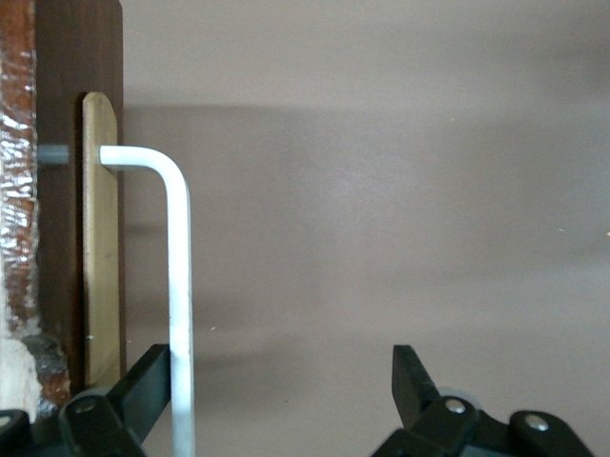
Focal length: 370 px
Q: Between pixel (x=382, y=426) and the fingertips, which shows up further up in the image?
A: the fingertips
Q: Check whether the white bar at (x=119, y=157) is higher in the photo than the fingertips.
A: yes
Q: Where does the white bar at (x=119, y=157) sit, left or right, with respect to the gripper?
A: left
